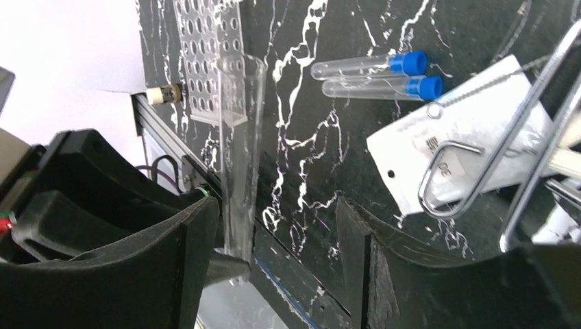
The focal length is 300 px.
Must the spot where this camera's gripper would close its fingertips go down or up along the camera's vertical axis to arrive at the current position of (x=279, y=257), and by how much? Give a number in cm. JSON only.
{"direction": "down", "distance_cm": 9.3}

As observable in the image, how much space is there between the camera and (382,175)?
210mm

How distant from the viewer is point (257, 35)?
0.885ft

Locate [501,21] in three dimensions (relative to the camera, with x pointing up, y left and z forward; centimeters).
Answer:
(6.9, -9.9, 13.8)

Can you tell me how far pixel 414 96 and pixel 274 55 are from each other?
0.138 metres

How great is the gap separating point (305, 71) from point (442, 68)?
108 millimetres

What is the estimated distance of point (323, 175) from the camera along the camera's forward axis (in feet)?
0.847

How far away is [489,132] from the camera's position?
0.152 metres

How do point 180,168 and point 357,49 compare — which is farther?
point 180,168

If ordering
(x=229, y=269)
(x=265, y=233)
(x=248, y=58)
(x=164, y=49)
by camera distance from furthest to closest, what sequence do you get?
(x=164, y=49) > (x=265, y=233) > (x=248, y=58) > (x=229, y=269)

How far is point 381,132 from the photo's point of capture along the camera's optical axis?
0.658 feet

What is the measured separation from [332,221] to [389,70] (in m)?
0.141

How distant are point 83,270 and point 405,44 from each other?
0.184m

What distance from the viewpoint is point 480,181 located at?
0.161m

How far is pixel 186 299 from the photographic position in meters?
0.104

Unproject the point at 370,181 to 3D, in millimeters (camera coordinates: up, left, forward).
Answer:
(-11, -59, 223)

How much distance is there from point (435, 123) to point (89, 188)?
19.6cm

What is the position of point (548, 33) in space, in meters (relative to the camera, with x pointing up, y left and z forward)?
(0.058, -0.111, 0.127)

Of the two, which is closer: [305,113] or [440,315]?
[440,315]

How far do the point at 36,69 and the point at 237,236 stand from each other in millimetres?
512

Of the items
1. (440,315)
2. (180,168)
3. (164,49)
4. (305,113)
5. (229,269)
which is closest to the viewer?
(440,315)

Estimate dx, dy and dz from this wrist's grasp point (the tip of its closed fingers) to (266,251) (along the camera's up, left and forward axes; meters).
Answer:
(-0.090, 0.023, 0.234)

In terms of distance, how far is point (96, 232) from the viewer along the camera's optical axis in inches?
5.37

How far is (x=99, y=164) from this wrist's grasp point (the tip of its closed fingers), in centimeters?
9.4

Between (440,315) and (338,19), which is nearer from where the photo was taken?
(440,315)

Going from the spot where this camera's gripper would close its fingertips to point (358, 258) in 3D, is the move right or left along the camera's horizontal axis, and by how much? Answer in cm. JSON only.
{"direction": "right", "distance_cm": 3.2}

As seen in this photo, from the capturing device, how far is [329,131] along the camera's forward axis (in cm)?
23.9
